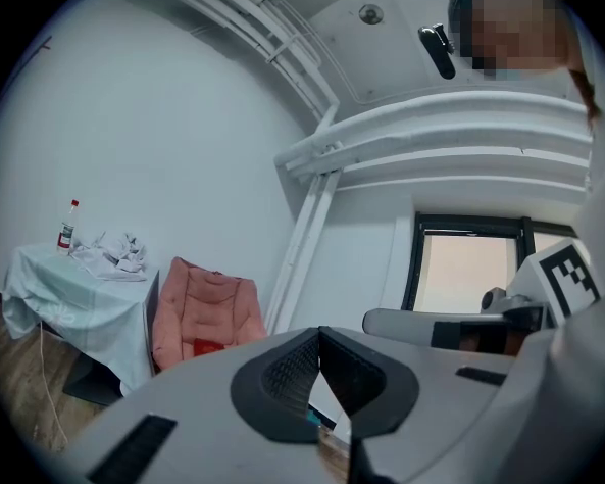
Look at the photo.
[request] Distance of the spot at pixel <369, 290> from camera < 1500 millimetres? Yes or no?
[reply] Yes
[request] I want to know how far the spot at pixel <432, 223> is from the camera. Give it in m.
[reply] About 0.988 metres from the camera.
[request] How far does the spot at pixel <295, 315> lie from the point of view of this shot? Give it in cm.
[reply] That's 115.4 centimetres.
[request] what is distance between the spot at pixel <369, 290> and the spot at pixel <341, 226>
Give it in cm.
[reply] Somewhere around 58.0 centimetres.
